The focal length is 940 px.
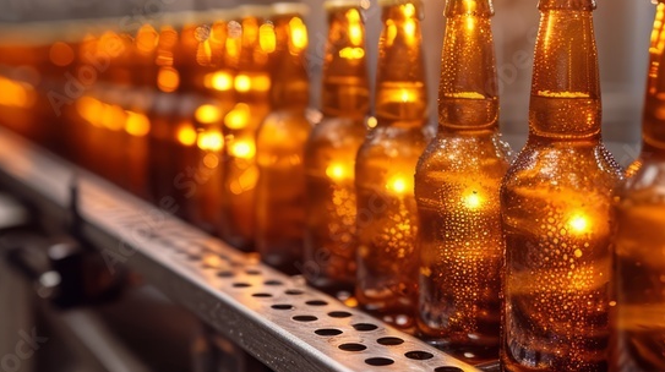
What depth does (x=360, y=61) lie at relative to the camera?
3.46 ft

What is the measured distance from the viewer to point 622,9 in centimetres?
463

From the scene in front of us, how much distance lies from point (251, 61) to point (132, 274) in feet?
2.33

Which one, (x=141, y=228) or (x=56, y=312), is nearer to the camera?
(x=141, y=228)

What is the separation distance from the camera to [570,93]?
731 millimetres

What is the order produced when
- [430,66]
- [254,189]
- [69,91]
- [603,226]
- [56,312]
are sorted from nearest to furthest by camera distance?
[603,226] < [254,189] < [56,312] < [69,91] < [430,66]

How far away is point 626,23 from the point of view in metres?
4.75

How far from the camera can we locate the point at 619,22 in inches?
189

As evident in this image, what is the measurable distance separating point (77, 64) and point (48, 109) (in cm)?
15

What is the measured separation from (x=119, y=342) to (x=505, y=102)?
81.7 inches

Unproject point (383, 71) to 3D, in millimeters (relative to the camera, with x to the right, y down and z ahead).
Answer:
(53, -117, 961)

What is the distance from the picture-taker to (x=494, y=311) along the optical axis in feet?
2.75

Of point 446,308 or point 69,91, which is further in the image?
point 69,91

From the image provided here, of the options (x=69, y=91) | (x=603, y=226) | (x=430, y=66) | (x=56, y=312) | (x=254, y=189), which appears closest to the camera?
(x=603, y=226)

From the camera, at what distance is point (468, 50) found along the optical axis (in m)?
0.81

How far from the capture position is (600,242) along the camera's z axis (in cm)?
73

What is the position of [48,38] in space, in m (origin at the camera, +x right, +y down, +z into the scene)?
(-1.14, -0.60, 3.97)

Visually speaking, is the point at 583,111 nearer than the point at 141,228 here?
Yes

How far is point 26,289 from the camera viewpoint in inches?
94.2

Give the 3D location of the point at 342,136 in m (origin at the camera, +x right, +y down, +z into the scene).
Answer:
(0.01, -0.06, 1.08)

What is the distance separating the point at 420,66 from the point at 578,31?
0.25 meters

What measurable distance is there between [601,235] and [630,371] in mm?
130

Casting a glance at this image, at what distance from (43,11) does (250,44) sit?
9119 mm
